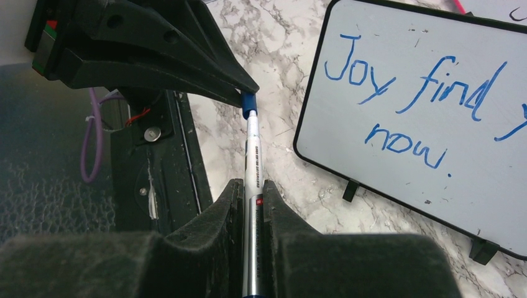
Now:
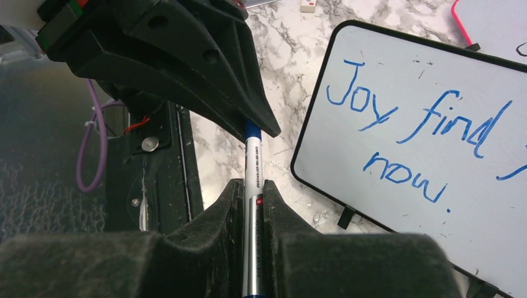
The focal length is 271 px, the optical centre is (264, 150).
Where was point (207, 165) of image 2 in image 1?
[211, 150]
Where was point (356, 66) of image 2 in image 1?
[352, 40]
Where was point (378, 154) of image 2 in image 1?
[378, 126]
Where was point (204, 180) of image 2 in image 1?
[208, 166]
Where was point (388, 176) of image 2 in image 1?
[389, 147]
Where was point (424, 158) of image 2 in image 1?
[423, 126]
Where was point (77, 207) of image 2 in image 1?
[87, 200]
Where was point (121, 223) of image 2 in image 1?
[131, 212]
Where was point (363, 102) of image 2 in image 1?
[362, 75]
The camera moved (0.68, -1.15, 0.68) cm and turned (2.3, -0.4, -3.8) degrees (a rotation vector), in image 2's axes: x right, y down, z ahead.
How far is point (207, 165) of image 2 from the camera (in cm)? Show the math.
In image 1: (211, 150)
Lens distortion: small
With the camera's turn undone = (211, 150) rotated by (-2.3, 0.4, 3.8) degrees = (213, 157)
Shift in y = 157 - 165 = -8 px, too small to triangulate
Estimated depth ~ 43.0 cm
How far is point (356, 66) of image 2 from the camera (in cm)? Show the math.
In image 1: (352, 40)
Lens distortion: small
With the camera's turn undone = (352, 40) rotated by (-2.3, 0.4, 3.8) degrees = (359, 58)
Shift in y = 58 - 66 = -8 px, too small to triangulate
Estimated depth ~ 28.9 cm
